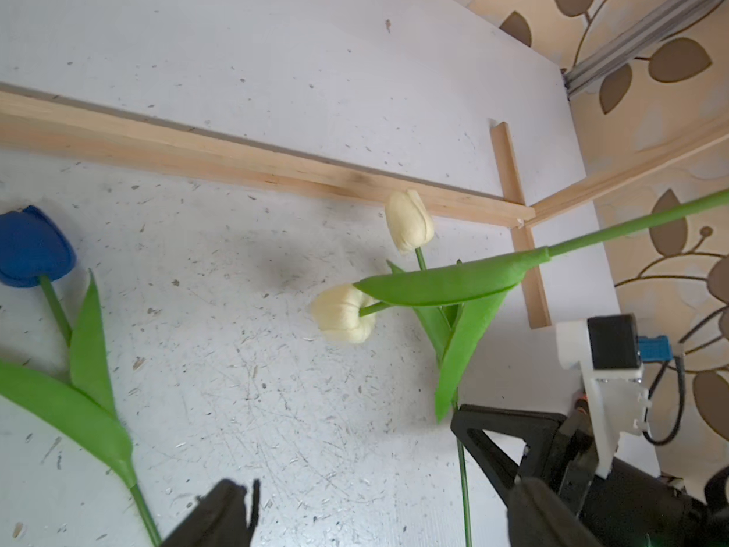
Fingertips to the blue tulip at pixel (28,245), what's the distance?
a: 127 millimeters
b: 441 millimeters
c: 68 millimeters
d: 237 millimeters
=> d
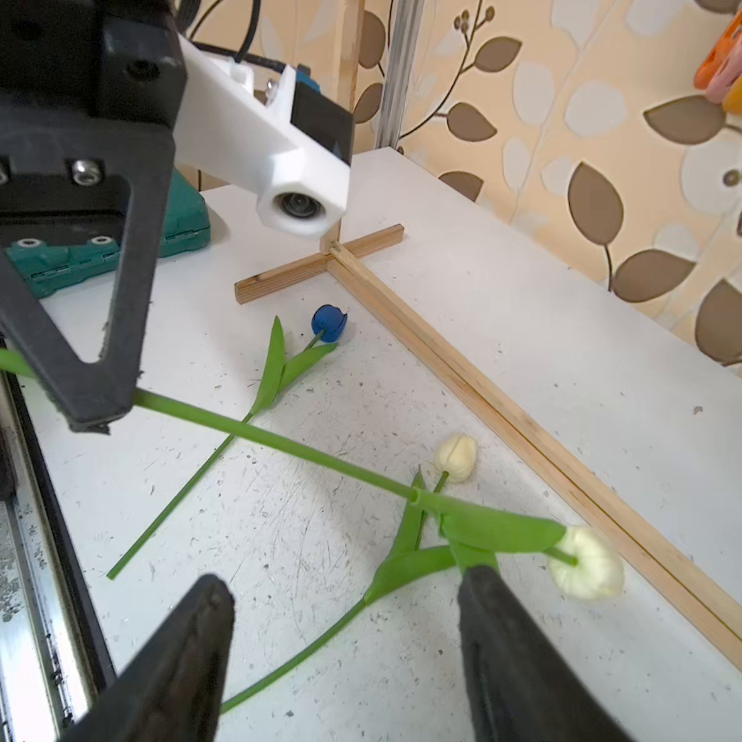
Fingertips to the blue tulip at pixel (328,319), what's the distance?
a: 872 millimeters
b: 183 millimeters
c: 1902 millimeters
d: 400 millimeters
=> d
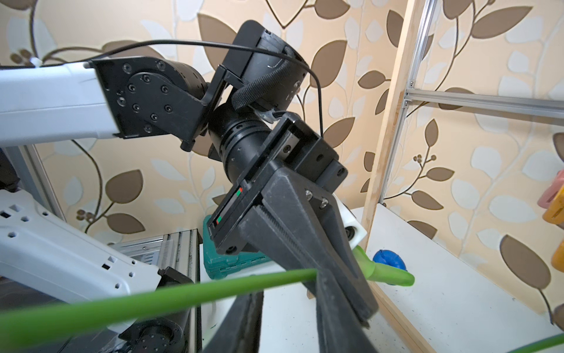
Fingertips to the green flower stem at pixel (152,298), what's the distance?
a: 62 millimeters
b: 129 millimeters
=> a
